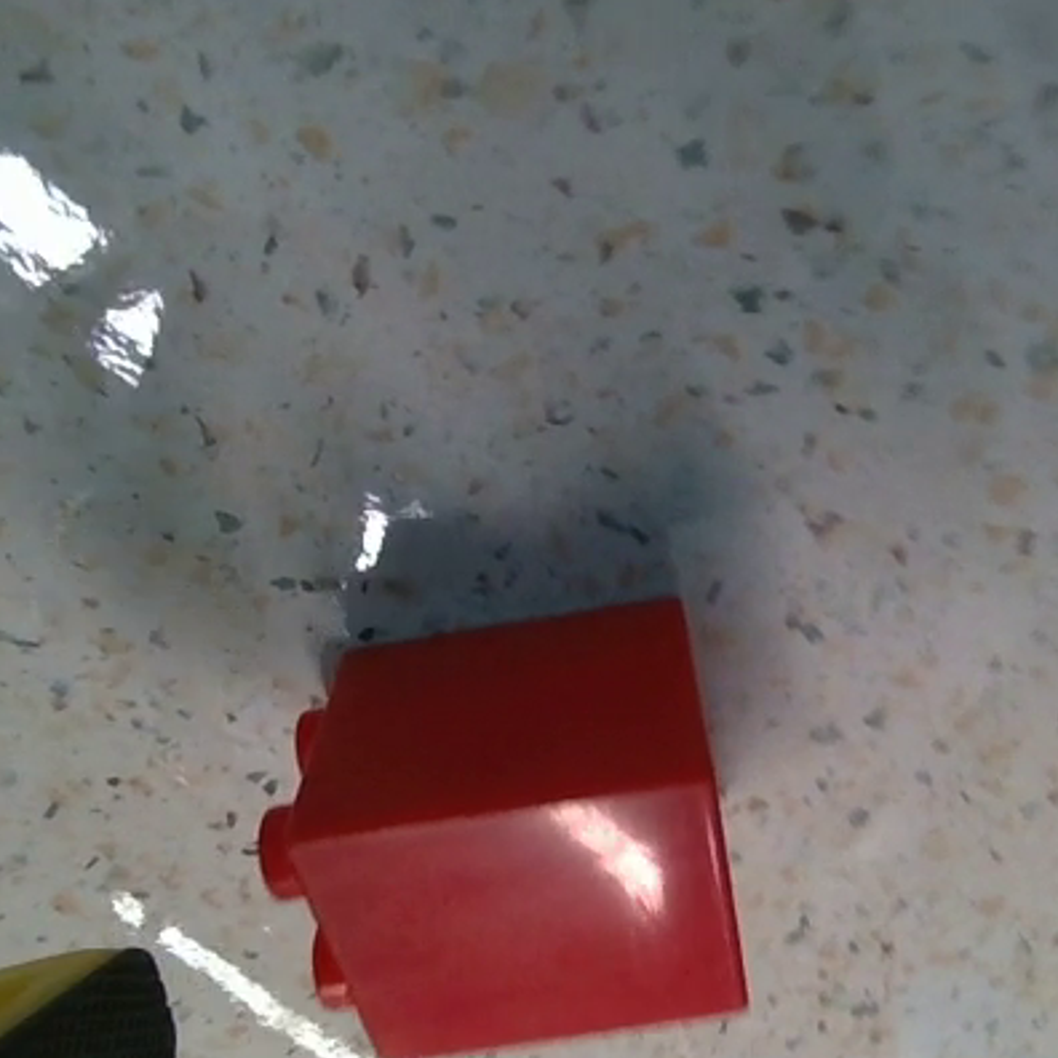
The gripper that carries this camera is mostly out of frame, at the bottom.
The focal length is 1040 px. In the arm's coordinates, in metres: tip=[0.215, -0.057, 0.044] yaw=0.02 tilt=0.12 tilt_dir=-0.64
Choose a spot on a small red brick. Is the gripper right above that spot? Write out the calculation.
Small red brick: pixel (508, 829)
Spot straight below the gripper: (643, 953)
Offset right in the picture ≈ -0.012 m
Offset up in the picture ≈ 0.015 m
Picture right, in the arm's axes = (cos(yaw), sin(yaw)) = (cos(0.02), sin(0.02)) = (1.000, 0.020)
Picture up, in the arm's axes = (-sin(yaw), cos(yaw)) = (-0.020, 1.000)
Move = offset right × picture right + offset up × picture up = -0.012 × (1.000, 0.020) + 0.015 × (-0.020, 1.000) = (-0.012, 0.015) m
Goal = tip + move = (0.215, -0.057) + (-0.012, 0.015) = (0.203, -0.042) m
Length of the move = √((-0.012)² + 0.015²) = 0.019 m
Lined up (within 0.02 m)? 0.019 < 0.02, so yes
